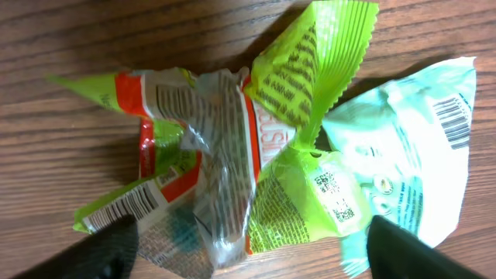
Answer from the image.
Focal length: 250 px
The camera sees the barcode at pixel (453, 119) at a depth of 11.4 cm.
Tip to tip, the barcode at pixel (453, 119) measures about 2.3 cm.
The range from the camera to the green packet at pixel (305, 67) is 8.6 cm.
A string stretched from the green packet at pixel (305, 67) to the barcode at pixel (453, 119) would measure 8.1 cm.
